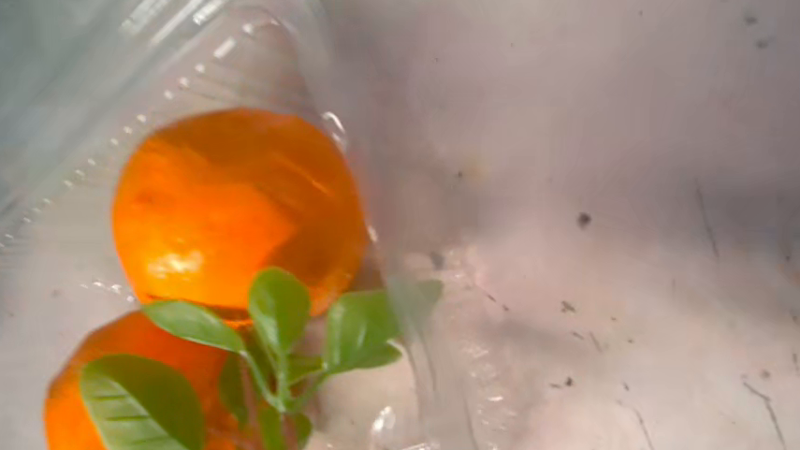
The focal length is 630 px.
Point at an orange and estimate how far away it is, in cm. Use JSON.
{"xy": [240, 195], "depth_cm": 15.5}
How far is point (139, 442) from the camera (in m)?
0.157
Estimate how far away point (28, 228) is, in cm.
28.6
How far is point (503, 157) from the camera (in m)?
0.168
